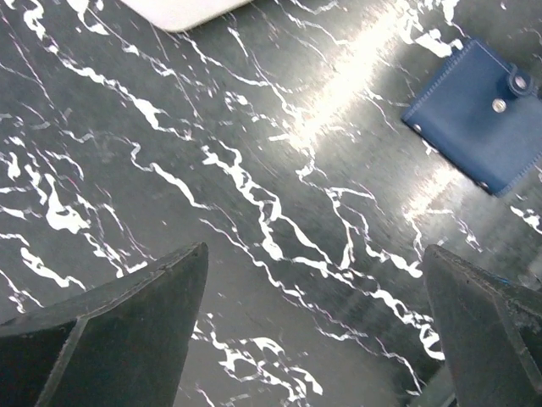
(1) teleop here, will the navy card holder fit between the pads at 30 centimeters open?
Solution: yes
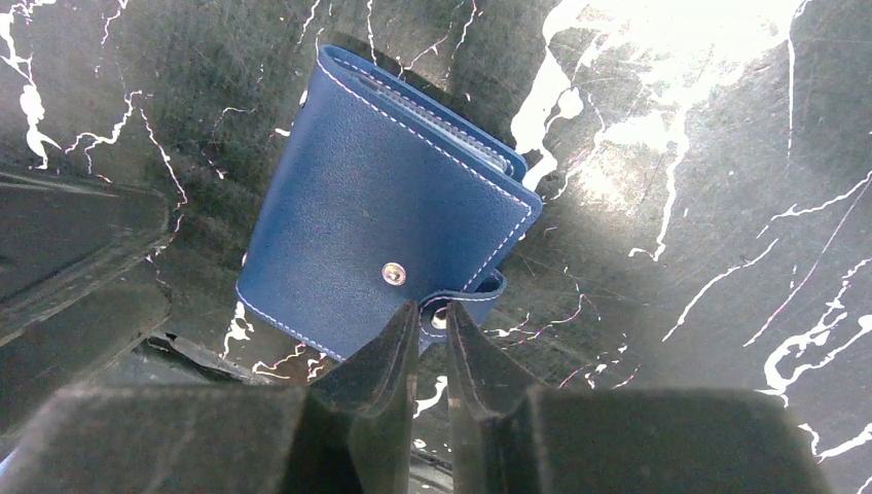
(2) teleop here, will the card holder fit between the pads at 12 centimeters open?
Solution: yes
